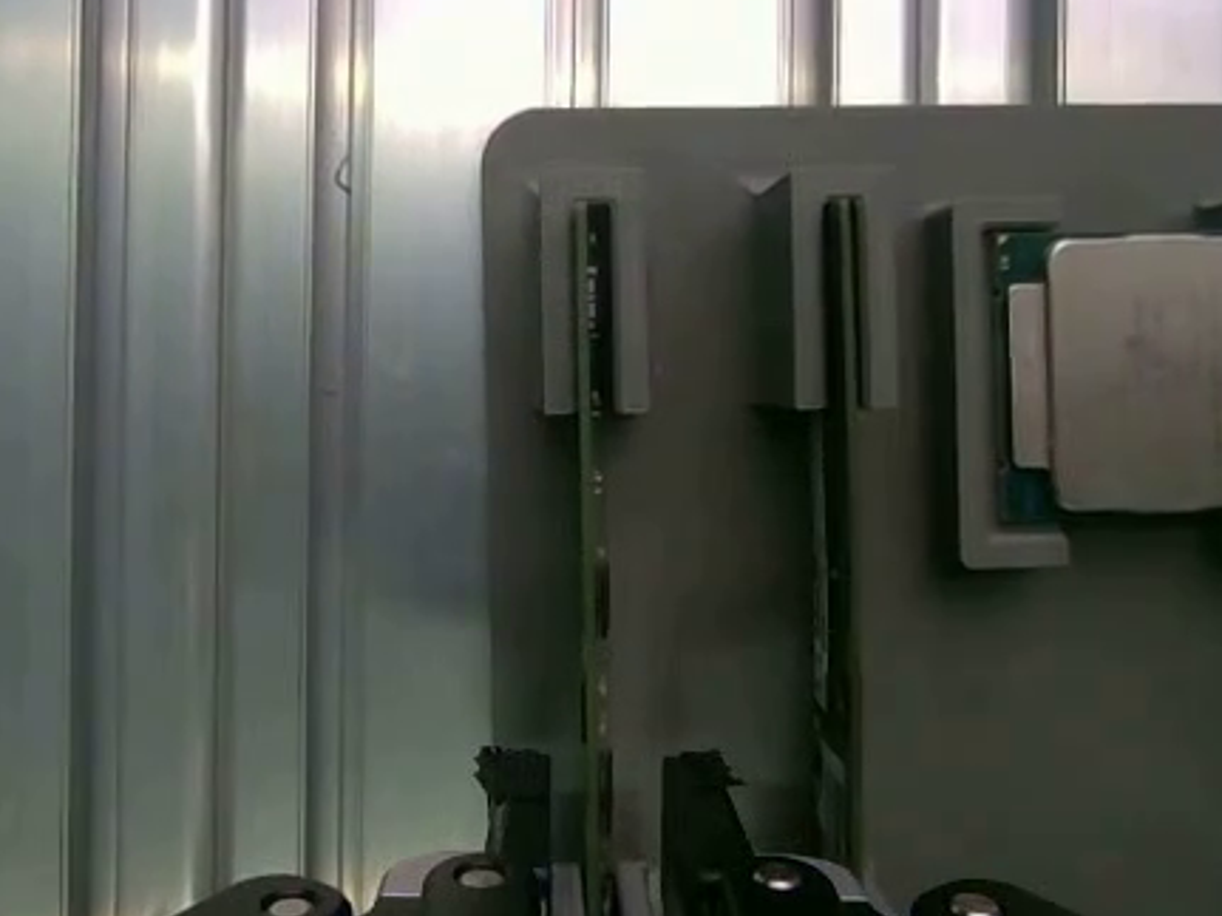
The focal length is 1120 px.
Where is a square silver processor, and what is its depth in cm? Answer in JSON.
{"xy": [1169, 370], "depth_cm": 17.1}
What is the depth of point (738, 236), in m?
0.183
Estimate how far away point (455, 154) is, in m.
0.187
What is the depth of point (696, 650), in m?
0.181
